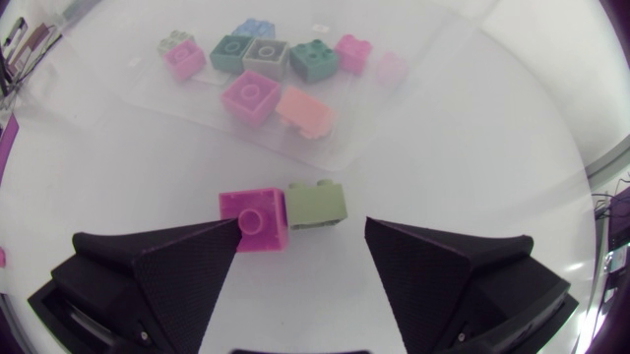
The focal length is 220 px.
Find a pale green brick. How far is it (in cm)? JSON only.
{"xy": [315, 206], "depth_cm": 9.9}
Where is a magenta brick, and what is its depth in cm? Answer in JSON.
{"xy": [254, 218], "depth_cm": 10.3}
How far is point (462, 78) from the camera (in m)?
0.22
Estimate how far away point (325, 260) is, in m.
0.13
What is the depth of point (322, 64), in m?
0.17
